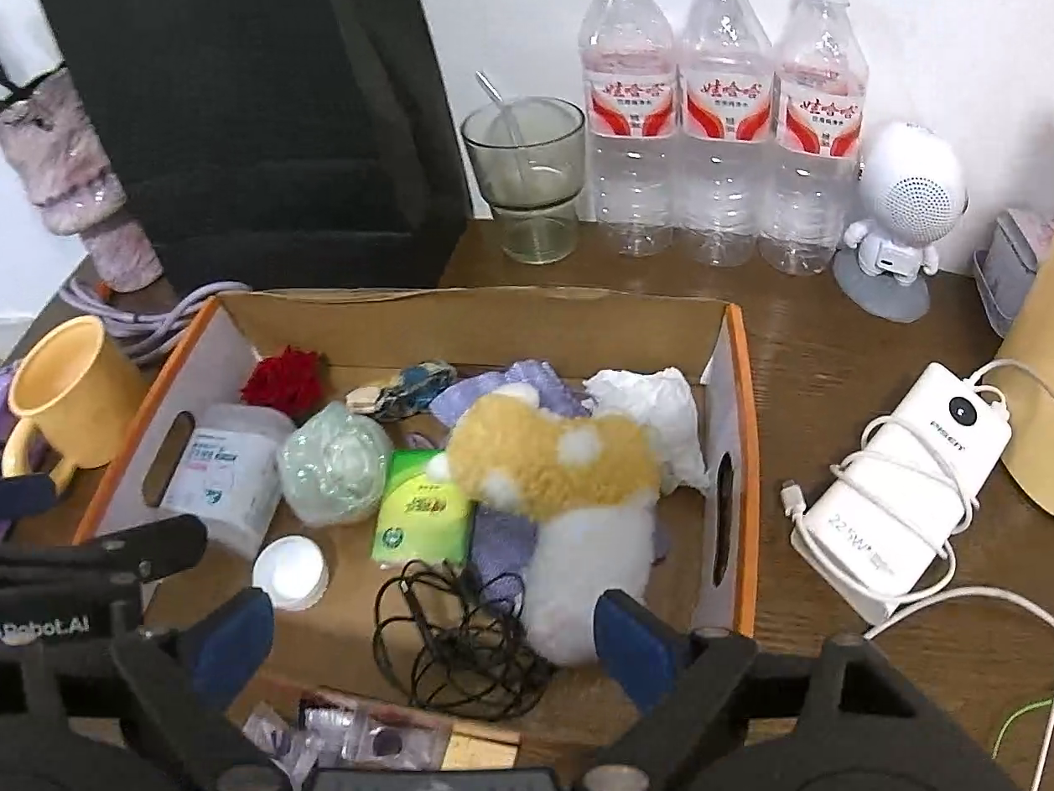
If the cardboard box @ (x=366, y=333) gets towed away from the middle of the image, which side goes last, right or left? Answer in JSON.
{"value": "right"}
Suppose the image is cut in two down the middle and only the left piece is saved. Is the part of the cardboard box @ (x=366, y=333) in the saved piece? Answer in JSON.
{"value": "yes"}
